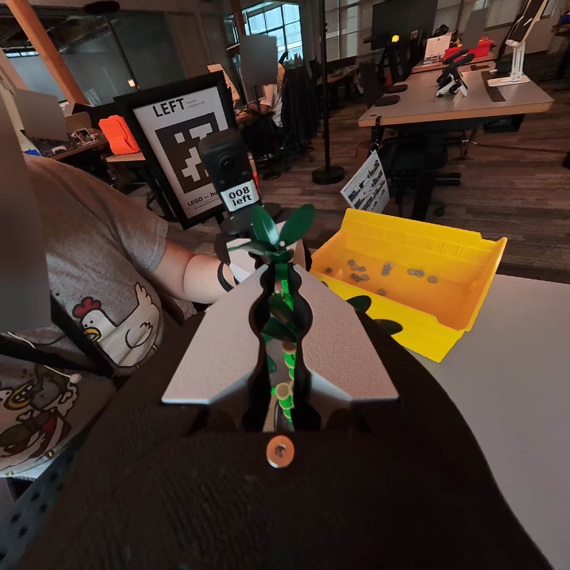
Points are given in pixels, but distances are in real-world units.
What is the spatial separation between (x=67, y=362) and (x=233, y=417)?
0.38 meters

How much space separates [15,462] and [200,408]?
412 millimetres

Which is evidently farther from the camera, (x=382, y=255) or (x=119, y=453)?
(x=382, y=255)

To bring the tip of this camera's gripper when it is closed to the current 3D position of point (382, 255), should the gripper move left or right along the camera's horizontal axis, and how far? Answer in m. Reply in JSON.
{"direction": "right", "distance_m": 0.217}

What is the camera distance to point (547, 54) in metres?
4.72

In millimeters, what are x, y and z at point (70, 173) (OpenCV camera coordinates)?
(-327, -170, 365)

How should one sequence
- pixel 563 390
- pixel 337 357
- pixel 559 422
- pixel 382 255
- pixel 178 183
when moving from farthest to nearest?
pixel 178 183 → pixel 382 255 → pixel 563 390 → pixel 559 422 → pixel 337 357

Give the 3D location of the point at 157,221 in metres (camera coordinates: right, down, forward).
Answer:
(-0.242, -0.120, 0.453)

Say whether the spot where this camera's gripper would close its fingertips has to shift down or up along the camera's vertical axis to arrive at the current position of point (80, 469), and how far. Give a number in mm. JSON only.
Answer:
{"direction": "down", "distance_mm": 53}

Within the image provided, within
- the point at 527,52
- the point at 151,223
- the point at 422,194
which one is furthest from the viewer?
the point at 527,52

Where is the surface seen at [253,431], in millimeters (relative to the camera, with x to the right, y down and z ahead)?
(-42, 192, 314)

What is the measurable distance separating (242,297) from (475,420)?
1.160 ft

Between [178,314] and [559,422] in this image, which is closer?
[559,422]

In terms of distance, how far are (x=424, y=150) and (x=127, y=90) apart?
5.55 metres

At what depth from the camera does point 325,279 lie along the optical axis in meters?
0.39

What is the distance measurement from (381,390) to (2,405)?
0.41m

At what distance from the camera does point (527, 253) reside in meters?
1.43

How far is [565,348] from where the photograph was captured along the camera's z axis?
0.34 meters

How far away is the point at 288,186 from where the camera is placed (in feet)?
9.34

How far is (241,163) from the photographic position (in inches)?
9.55

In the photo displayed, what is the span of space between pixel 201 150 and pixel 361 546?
266mm

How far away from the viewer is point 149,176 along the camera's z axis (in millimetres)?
2347

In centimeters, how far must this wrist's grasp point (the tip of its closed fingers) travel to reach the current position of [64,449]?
43.0

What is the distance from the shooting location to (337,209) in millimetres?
2234

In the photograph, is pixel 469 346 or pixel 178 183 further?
pixel 178 183

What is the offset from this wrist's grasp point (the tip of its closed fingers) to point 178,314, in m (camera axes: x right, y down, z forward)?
(-0.247, 0.082, 0.404)

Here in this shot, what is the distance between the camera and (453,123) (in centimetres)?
111.2
